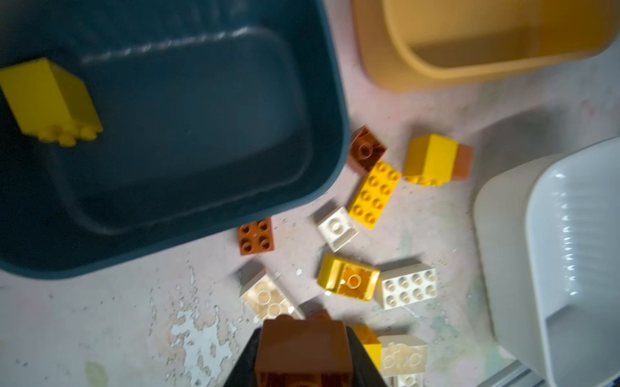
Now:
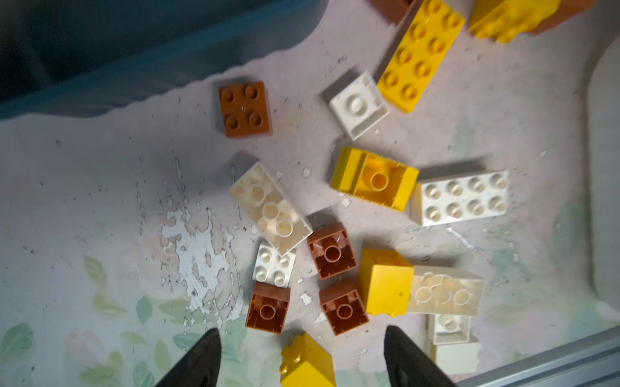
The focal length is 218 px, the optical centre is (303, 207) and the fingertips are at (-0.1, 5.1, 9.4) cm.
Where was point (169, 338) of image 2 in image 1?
out of view
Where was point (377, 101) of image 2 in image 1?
[349, 223]
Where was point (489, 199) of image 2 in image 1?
[425, 287]
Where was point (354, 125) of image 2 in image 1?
[334, 239]
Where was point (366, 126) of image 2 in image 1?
[344, 241]
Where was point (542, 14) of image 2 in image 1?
[443, 182]
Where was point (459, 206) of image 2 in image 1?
[407, 294]
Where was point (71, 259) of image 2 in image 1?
[71, 366]
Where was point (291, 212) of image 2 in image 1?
[290, 309]
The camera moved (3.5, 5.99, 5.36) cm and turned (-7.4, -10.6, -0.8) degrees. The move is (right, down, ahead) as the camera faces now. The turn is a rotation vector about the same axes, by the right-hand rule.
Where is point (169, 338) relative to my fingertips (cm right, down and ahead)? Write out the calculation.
In image 1: out of view, so can't triangulate
Depth by eye ≈ 21.0 cm
Right of the camera ≈ -12.9 cm
Down from the camera ≈ 11.7 cm
From the fingertips = (right, down, depth) - fingertips = (-12.9, 11.7, 21.0) - (-0.1, 5.1, 9.4) = (-12.8, 6.6, 11.6) cm
Between the fingers? no
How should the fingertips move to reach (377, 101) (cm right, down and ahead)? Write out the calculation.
In image 1: (349, 223)
Lens distortion: small, but non-square pixels can throw off triangulation
Depth by eye ≈ 15.7 cm
Right of the camera ≈ 5.4 cm
Down from the camera ≈ -7.2 cm
From the fingertips = (right, down, depth) - fingertips = (5.4, -7.2, 15.7) - (-0.1, 5.1, 9.4) = (5.5, -12.3, 6.3) cm
Between the fingers? no
